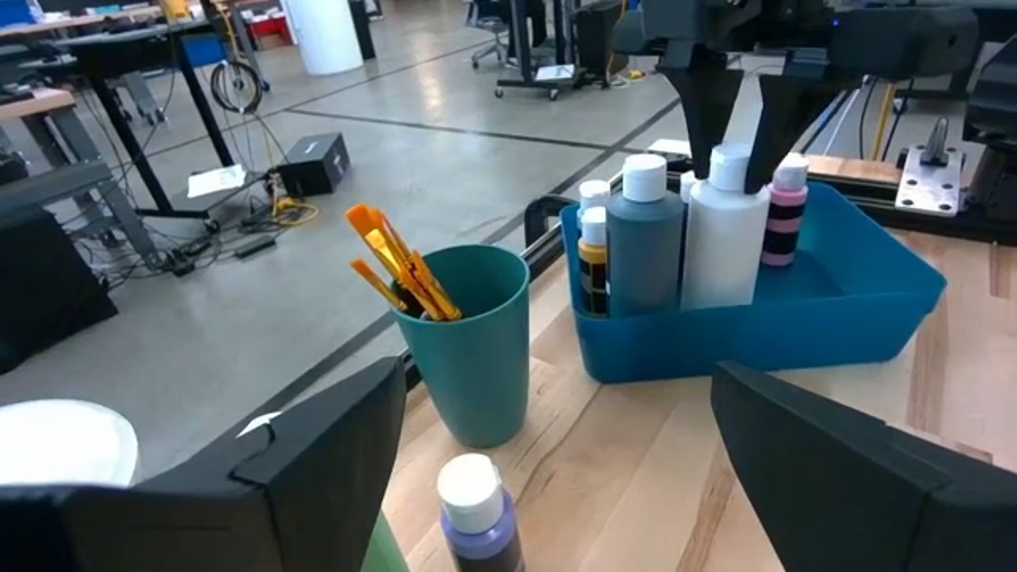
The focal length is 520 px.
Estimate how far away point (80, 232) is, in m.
2.308
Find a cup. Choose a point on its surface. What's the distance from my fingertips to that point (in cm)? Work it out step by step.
Where the fingertips would meet: at (560, 381), depth ≈ 11.0 cm
Cup: at (472, 340), depth ≈ 28.5 cm
Forward = object depth - fingertip depth = 28.5 - 11.0 = 17.5 cm
Right of the fingertips ≈ -3.2 cm
Down from the fingertips ≈ 0.8 cm
Straight-line distance = √(forward² + right² + down²) = √(17.5² + (-3.2)² + 0.8²) = 17.8 cm
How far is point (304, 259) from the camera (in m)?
2.402
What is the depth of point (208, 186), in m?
2.883
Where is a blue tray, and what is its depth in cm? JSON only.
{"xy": [890, 296], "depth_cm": 33.6}
